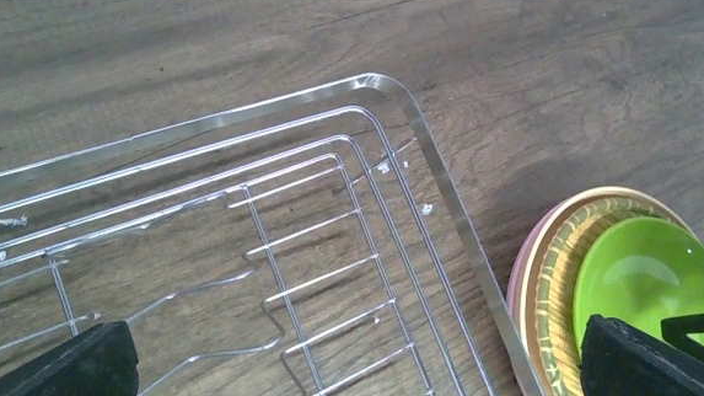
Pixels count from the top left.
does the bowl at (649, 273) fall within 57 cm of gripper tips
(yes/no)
yes
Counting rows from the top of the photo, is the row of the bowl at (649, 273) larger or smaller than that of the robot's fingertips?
smaller
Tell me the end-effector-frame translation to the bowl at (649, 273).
21.2 cm to the right / 13.9 cm down / 21.1 cm forward
